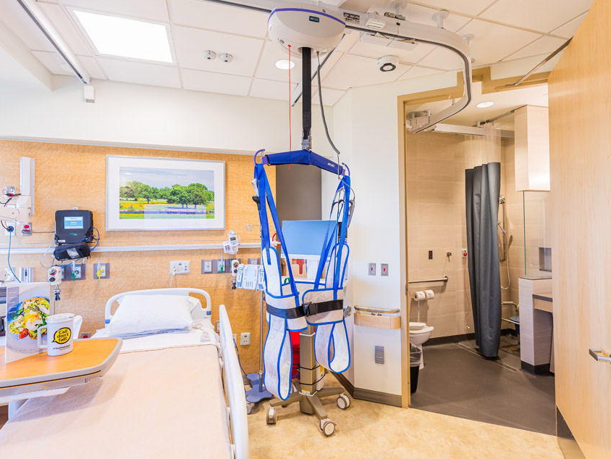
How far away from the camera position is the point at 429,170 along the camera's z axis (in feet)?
12.5

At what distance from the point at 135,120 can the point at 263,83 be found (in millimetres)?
1079

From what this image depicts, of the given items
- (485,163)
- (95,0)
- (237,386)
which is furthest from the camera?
(485,163)

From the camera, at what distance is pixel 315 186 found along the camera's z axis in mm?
3334

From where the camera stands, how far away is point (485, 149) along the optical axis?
335cm

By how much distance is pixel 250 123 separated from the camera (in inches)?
115

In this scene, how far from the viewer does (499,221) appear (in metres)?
3.55

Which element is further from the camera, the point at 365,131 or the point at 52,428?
the point at 365,131

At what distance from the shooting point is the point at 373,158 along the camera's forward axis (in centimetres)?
265

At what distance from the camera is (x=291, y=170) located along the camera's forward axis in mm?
3228

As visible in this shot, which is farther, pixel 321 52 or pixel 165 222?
pixel 165 222

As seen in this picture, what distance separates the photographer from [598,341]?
4.53 feet

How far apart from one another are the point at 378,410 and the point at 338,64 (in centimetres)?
262

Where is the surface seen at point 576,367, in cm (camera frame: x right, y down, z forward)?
(140, 71, 165)

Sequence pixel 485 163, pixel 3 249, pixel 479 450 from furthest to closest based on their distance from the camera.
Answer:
pixel 485 163 > pixel 3 249 > pixel 479 450

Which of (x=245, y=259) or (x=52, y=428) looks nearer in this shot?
(x=52, y=428)

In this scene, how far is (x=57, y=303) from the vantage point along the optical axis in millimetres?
2521

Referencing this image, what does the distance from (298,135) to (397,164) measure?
3.43 ft

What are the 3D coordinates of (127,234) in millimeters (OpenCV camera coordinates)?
(-1488, 41, 2683)

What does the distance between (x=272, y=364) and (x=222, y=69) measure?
6.80 ft

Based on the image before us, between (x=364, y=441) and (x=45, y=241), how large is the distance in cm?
276

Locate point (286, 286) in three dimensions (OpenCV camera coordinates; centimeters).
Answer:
(-10, 29, 163)

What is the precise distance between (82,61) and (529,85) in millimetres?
3156
